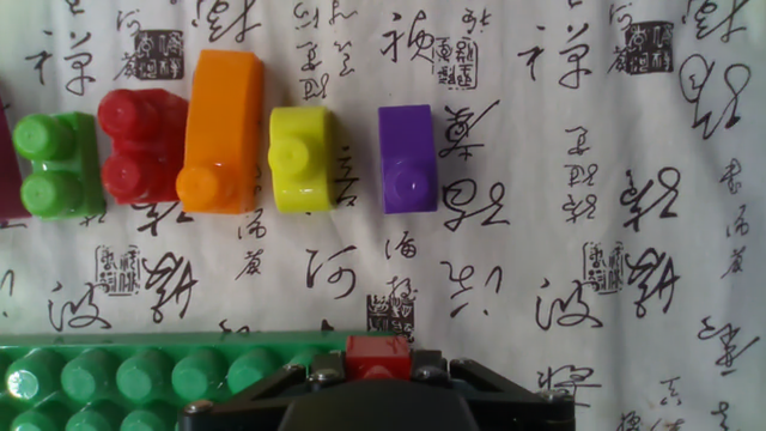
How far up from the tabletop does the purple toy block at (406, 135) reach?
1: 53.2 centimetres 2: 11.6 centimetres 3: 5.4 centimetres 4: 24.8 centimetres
3
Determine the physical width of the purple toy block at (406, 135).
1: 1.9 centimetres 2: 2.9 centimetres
2
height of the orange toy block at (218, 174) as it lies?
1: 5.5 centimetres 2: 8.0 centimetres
1
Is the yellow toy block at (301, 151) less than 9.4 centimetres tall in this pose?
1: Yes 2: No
1
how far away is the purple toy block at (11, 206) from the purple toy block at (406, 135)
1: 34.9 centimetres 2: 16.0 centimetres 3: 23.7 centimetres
3
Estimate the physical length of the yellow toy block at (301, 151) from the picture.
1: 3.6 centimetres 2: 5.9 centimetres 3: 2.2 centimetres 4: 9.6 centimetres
2
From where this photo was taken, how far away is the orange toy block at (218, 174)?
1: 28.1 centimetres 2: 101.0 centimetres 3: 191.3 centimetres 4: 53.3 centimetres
1
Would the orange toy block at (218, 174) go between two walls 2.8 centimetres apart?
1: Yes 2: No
2
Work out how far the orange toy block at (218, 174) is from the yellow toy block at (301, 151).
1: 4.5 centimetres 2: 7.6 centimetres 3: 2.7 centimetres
1
